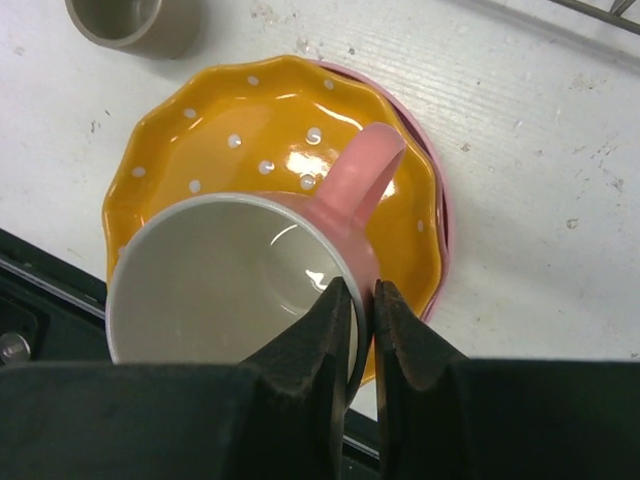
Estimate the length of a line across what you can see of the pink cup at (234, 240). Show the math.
Real span: about 7.4 cm
Edges: (144, 225), (378, 264)
Span in the image = sqrt((378 - 144)^2 + (264 - 225)^2) = 237 px
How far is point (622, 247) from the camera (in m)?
0.265
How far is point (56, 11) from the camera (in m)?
0.323
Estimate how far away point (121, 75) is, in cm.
31.8
